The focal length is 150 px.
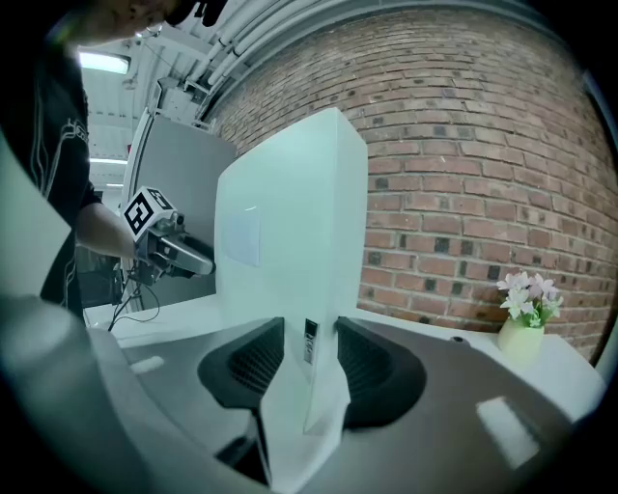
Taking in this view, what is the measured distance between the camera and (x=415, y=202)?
360 millimetres

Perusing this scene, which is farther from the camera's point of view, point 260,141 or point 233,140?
point 233,140

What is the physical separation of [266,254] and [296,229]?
0.04 m

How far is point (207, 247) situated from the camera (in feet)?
0.88

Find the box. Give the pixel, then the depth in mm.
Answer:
(290, 212), 109 mm

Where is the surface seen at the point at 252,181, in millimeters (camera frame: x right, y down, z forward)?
(-56, -64, 132)

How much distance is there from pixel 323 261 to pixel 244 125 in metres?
1.21

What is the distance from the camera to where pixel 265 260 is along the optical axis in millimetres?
123

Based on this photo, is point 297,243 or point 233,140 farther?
point 233,140

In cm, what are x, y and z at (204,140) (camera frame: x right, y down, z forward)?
(-55.3, -56.2, 57.4)

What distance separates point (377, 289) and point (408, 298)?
0.10 m

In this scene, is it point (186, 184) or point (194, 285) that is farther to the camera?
point (194, 285)

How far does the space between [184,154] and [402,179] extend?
0.93 m

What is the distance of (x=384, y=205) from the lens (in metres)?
0.41

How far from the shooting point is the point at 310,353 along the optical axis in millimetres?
101

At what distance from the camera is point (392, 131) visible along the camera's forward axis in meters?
0.37

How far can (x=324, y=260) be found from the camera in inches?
3.79

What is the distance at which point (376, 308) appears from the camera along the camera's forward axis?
0.44m
